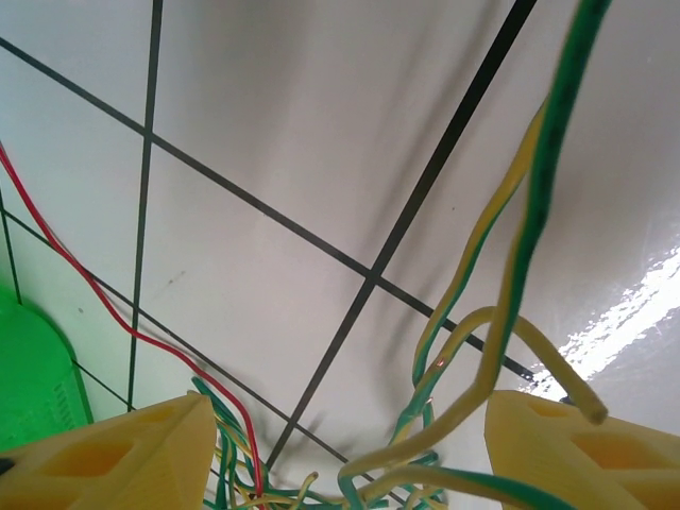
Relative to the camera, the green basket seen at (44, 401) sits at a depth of 25.4cm.
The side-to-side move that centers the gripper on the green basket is 18.3cm left.
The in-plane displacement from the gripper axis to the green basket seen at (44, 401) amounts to 18.3cm left and 11.9cm down.
